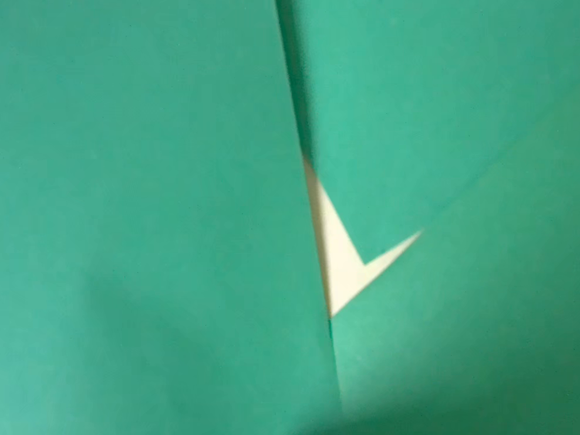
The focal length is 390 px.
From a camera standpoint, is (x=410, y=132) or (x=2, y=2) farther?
(x=2, y=2)

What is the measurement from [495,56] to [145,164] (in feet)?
0.24

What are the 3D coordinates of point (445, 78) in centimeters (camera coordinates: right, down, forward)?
(2.6, -2.1, 6.8)

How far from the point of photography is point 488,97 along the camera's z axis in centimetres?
6.5

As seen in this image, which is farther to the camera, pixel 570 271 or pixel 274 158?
pixel 274 158

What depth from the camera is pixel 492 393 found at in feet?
0.23

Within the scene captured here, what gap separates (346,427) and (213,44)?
3.33 inches

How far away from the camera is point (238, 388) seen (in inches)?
3.84

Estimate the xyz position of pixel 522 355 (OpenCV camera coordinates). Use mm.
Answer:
(41, 23, 66)

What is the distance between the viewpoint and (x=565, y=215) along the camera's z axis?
0.06m

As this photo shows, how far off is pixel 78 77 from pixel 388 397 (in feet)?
0.32

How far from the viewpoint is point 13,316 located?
0.10 meters

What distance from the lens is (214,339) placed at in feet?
0.32

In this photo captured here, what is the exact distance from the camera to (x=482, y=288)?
6.8 cm

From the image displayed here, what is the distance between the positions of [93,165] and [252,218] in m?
0.04

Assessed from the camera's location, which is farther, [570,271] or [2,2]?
[2,2]

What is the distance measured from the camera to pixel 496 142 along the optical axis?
6.4cm

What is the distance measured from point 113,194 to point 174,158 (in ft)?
0.06

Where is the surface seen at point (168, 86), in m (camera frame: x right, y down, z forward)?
(-0.027, -0.027, 0.093)

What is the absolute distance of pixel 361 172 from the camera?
0.08 metres
